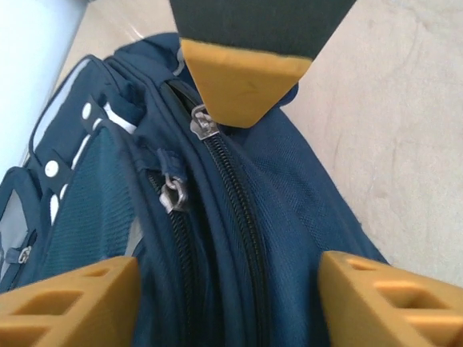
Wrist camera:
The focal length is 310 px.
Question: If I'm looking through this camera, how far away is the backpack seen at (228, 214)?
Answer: 0.107 m.

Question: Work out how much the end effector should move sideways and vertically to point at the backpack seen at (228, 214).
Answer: 0.001 m right / 0.006 m up.

